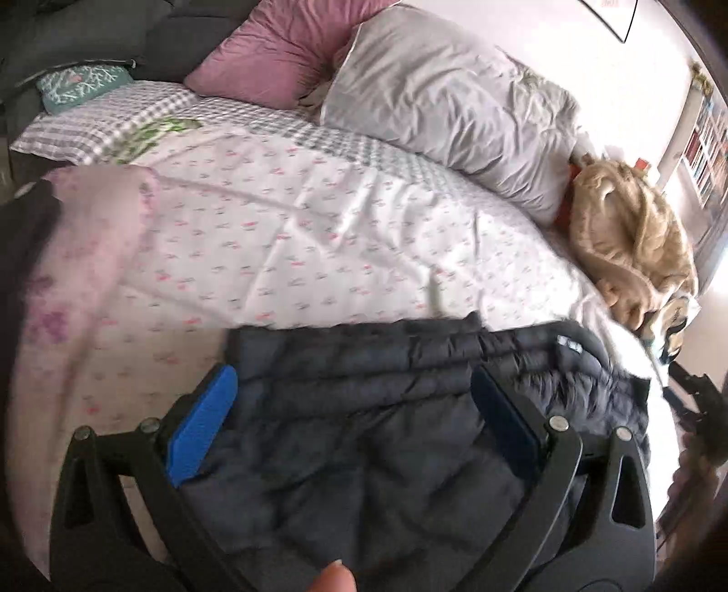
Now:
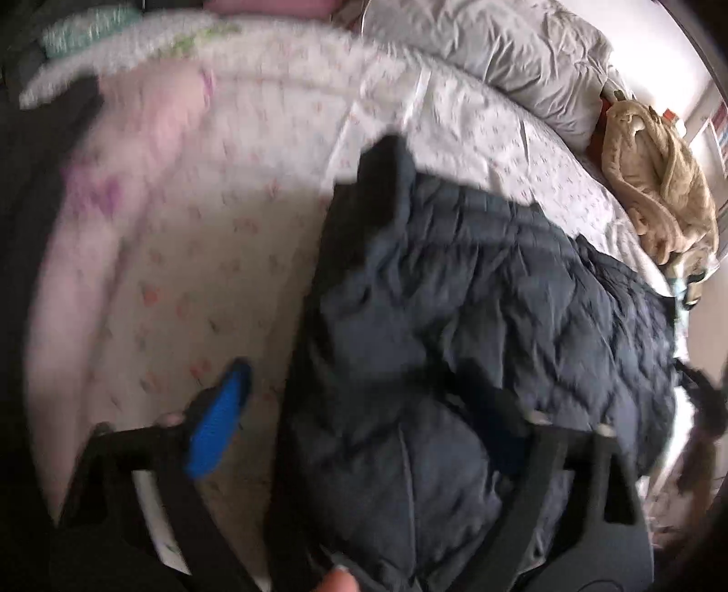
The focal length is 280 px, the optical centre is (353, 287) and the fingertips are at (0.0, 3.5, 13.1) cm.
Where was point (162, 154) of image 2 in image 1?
[101, 282]
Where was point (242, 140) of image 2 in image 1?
[175, 263]
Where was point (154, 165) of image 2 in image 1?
[94, 294]
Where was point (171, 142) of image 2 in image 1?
[109, 269]
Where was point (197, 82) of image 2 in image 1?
[136, 205]
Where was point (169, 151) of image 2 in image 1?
[108, 278]
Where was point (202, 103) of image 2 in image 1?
[141, 224]
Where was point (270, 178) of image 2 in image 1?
[191, 311]
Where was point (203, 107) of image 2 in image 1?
[142, 228]
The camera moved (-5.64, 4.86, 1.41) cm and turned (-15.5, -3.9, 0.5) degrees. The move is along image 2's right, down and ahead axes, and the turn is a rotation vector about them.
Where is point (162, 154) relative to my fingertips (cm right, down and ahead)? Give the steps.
Same point in image 1: (101, 282)
Lens distortion: too large to triangulate
Depth ≈ 15.0 cm
Right of the camera ≈ -13.9 cm
Down from the camera ≈ -9.6 cm
Offset = (right, down, depth) - fingertips = (-13.9, -9.6, 15.0) - (0.0, 3.5, 13.1) = (-13.9, -13.1, 1.9) cm
Is that point where the fingertips would close? no
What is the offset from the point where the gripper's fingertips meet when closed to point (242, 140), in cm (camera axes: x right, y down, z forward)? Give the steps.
Same point in image 1: (175, 263)
Lens distortion: too large to triangulate
Depth ≈ 20.7 cm
Right of the camera ≈ -9.8 cm
Down from the camera ≈ -12.9 cm
Offset = (right, down, depth) - fingertips = (-9.8, -12.9, 20.7) - (0.0, 3.5, 13.1) = (-9.8, -16.4, 7.6) cm
Is that point where the fingertips would close? no
